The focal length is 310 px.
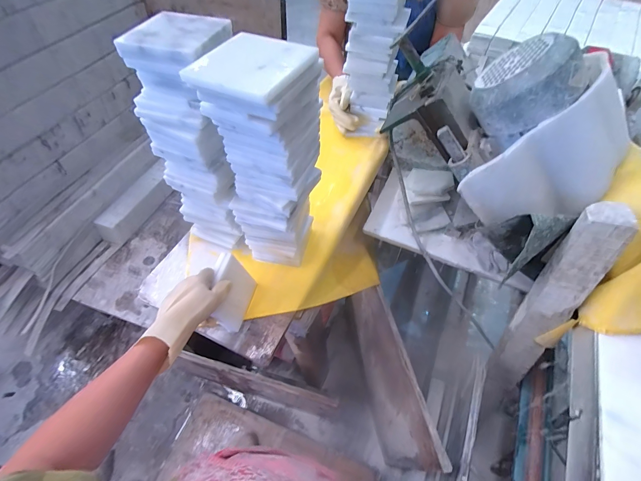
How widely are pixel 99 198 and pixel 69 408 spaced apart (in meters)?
1.240

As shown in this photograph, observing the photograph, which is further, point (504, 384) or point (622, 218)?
point (504, 384)

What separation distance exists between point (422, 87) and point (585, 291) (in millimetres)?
459

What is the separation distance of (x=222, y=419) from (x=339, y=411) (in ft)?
1.446

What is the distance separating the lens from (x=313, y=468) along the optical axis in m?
0.420

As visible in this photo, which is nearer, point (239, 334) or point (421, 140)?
point (239, 334)

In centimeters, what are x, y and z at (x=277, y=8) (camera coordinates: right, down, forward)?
(-16.7, -90.4, 119.7)

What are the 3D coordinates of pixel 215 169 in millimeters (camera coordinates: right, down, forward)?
(-162, -110, 471)

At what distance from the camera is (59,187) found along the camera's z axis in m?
1.205

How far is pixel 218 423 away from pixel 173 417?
0.188m

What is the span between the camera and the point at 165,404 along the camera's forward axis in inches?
46.69

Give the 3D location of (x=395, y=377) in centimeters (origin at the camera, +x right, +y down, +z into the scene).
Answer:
(18.5, 33.5, 74.9)

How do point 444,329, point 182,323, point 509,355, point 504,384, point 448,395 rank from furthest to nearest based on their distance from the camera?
point 444,329
point 448,395
point 504,384
point 509,355
point 182,323

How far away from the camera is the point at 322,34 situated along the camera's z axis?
37.02 inches

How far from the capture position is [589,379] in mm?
517

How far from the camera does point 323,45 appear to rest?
95.4 centimetres

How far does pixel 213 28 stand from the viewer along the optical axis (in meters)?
0.376

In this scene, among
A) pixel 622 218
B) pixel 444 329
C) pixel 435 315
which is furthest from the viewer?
pixel 435 315

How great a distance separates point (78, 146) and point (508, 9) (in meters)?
2.298

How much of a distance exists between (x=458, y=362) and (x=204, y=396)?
0.968 meters

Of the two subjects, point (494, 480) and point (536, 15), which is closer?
point (494, 480)

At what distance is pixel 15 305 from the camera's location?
113.9 centimetres

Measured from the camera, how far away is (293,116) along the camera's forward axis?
0.353 meters
